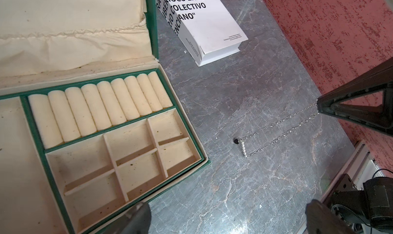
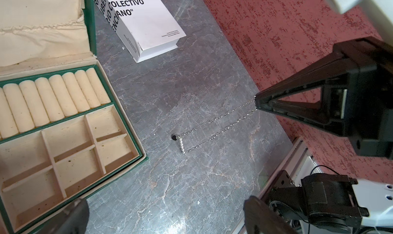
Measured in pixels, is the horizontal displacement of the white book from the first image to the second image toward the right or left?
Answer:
left
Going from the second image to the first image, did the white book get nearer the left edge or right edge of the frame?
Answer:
right edge
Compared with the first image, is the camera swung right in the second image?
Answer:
yes
